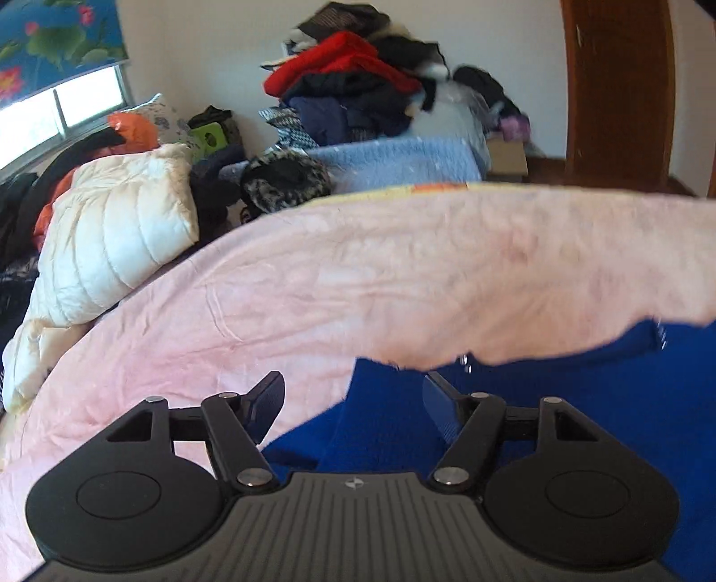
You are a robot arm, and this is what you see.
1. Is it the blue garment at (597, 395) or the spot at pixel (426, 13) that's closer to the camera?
blue garment at (597, 395)
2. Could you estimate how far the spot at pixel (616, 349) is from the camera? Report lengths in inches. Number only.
7.8
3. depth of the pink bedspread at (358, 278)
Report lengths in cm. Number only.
31.8
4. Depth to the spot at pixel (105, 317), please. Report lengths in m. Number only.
0.356
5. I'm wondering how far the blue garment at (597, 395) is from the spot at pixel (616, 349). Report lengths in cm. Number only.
5.1
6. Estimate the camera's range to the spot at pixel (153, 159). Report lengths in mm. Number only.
433
